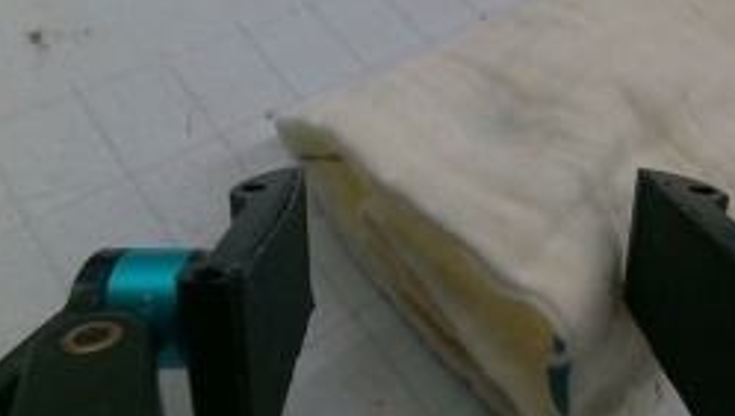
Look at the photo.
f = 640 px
Operator: If I'm looking through this camera, how far away is the spot at pixel (370,101) (m)?
Robot: 0.105 meters
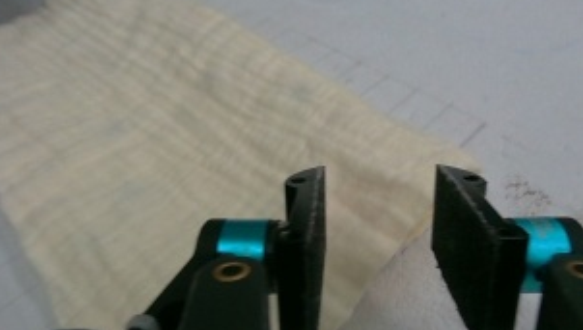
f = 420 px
Operator: If I'm looking through this camera, how far away is the spot at pixel (373,87) (m)?
Robot: 0.217 meters
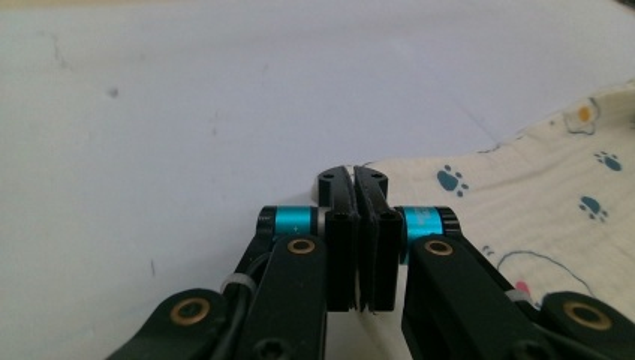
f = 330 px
Operator: If I'm looking through this camera, how far away is the spot at pixel (502,218) (m)?
Robot: 0.156 meters
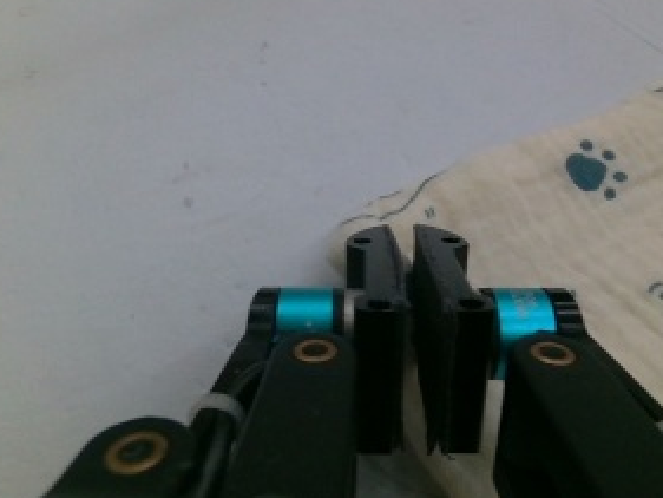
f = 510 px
Operator: If I'm looking through this camera, how far away is the spot at pixel (121,175) (m)?
Robot: 0.137 meters
